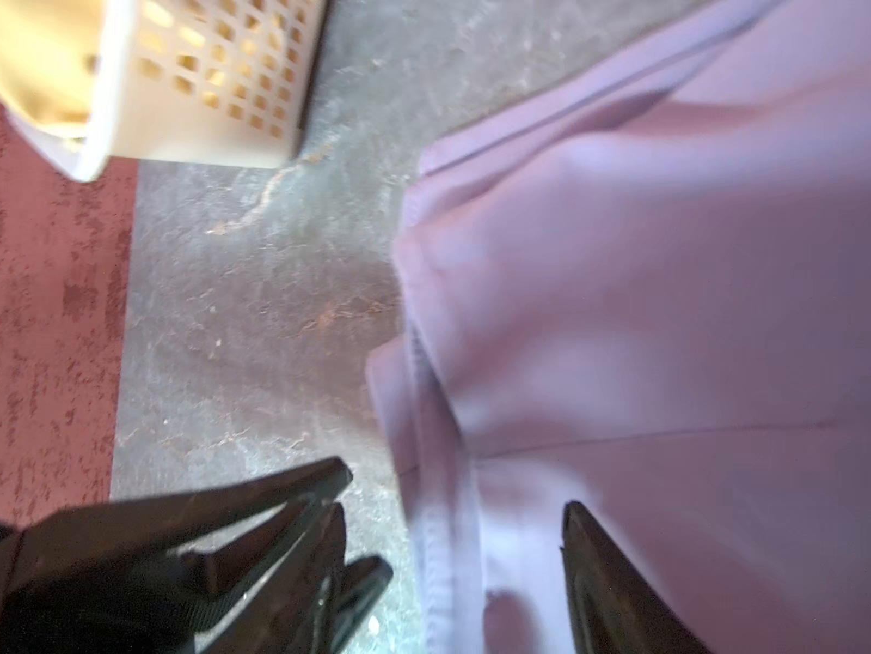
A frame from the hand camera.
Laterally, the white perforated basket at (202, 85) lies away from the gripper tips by 12 centimeters to the left.
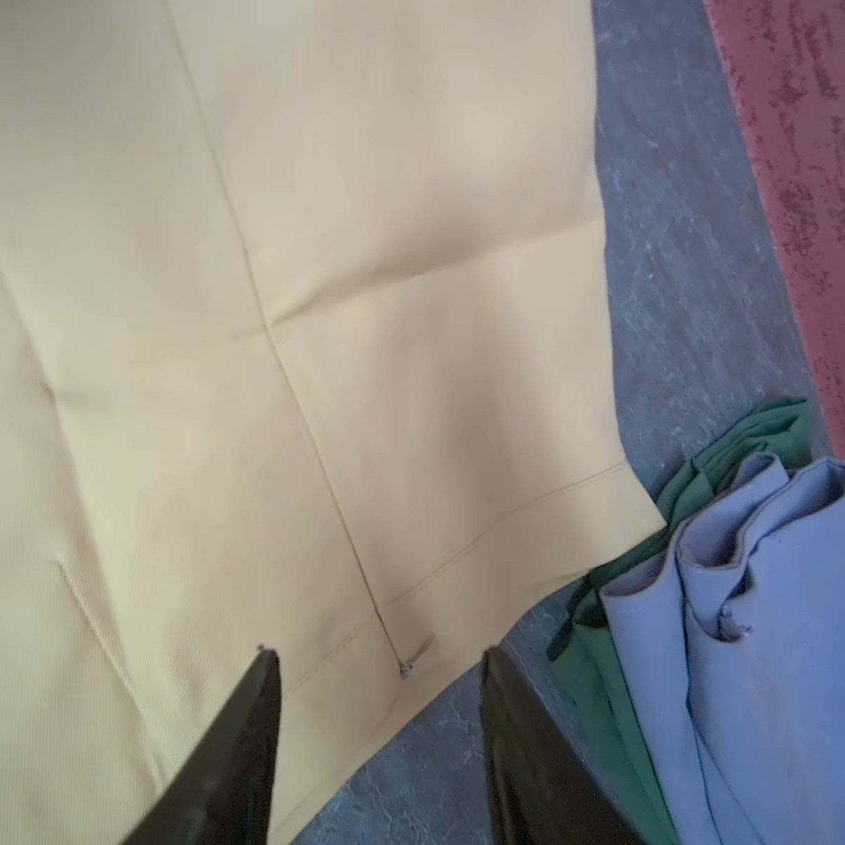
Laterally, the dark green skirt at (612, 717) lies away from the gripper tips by 12 centimeters to the right.
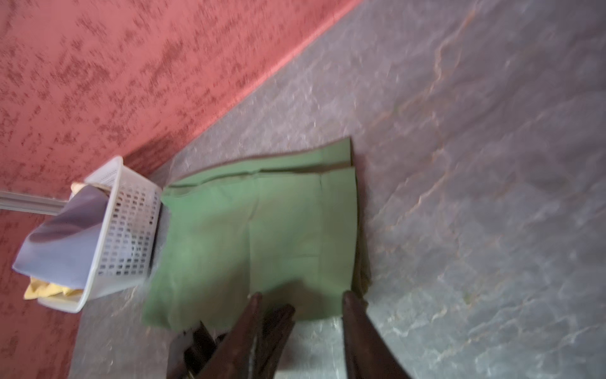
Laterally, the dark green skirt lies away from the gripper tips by 5 centimeters to the left.
